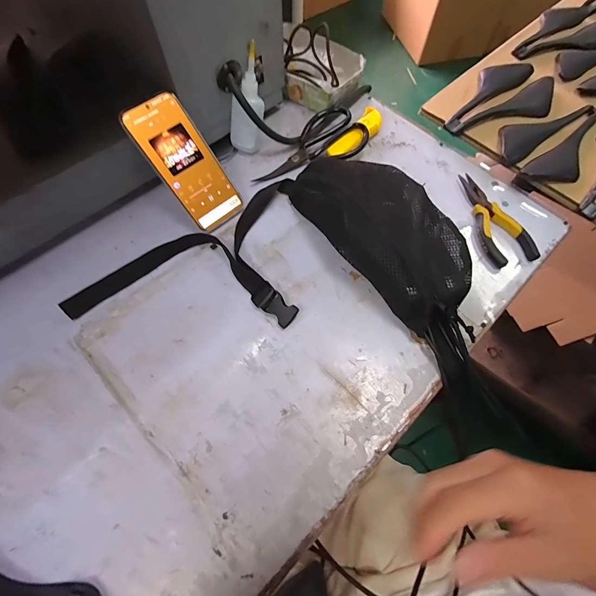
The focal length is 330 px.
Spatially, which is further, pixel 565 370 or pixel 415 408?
pixel 565 370

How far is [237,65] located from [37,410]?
0.481m

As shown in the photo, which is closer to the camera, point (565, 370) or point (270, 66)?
point (270, 66)

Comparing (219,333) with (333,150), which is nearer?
(219,333)

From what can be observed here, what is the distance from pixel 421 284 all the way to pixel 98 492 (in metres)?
0.388

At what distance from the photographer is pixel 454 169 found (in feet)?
1.652

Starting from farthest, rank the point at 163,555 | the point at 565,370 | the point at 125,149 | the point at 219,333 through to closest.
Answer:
1. the point at 565,370
2. the point at 125,149
3. the point at 219,333
4. the point at 163,555

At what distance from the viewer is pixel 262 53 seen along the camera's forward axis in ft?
1.500

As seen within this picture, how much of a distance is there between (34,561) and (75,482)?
6.7 centimetres

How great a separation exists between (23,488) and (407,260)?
449 mm

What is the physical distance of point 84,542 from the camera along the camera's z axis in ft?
1.003

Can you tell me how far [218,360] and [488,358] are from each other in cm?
101.3

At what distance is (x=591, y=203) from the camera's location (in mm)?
446

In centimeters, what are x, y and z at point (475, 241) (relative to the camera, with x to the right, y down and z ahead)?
(24.5, -7.8, 44.1)

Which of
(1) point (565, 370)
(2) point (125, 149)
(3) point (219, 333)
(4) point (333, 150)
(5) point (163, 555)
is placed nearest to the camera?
(5) point (163, 555)

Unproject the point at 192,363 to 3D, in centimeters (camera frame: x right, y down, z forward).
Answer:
(-12.1, 7.6, 37.7)

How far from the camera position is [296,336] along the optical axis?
387mm

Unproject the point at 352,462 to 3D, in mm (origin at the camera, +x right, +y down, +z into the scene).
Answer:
(56, 168, 330)

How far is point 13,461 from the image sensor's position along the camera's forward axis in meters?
0.334

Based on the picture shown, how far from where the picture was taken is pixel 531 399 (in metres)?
1.029

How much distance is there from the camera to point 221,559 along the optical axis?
0.298 m

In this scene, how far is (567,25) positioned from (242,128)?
79.5 cm

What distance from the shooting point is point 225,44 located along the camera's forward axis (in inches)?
16.20
